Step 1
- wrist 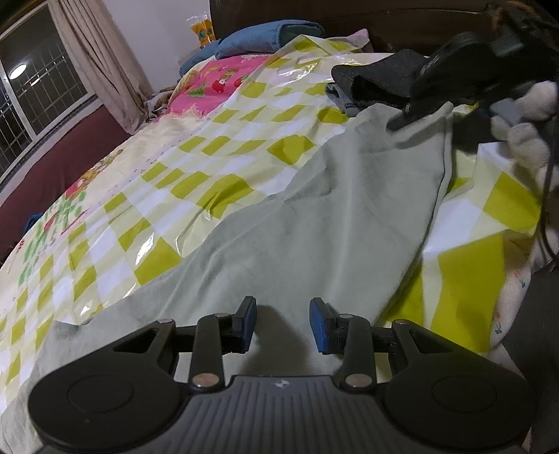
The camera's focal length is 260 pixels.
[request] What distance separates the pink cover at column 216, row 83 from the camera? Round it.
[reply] About 69 centimeters.
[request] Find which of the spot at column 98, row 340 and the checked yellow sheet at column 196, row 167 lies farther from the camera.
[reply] The checked yellow sheet at column 196, row 167.
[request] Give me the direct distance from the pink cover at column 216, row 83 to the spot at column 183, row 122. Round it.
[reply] About 17 centimeters.
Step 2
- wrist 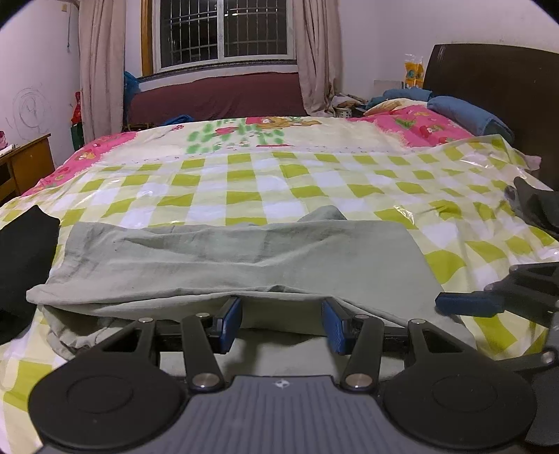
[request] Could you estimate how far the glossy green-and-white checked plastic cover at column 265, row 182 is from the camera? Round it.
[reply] About 48 centimeters.
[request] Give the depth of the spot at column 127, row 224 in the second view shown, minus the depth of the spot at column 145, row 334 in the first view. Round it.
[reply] 26 centimeters.
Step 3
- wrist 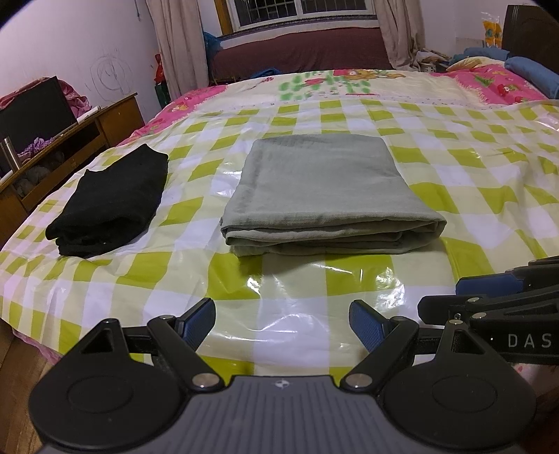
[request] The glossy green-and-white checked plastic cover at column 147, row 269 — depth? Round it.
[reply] About 26 centimeters.
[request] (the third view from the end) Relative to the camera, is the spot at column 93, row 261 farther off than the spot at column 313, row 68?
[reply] No.
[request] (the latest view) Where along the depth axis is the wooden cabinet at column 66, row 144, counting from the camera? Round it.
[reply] About 104 centimeters.
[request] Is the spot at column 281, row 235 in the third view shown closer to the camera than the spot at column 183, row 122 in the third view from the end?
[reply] Yes.
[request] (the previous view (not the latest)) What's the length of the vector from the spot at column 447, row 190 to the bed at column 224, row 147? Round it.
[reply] About 60 centimeters.
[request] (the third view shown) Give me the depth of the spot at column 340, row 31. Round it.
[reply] About 163 centimeters.
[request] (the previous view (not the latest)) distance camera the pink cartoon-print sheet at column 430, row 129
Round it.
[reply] About 78 centimeters.
